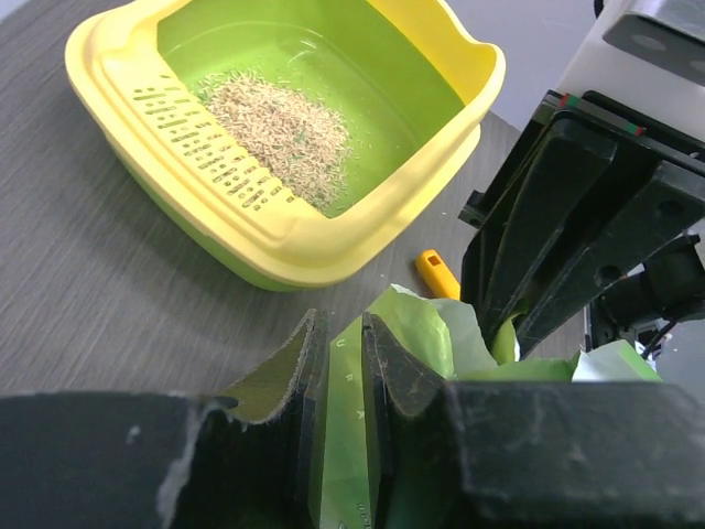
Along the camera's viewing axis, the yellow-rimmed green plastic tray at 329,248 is 12.1 in out.
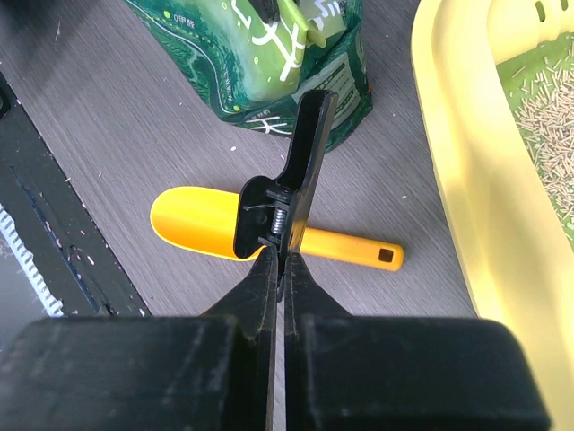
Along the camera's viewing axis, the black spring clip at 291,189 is 5.5 in out.
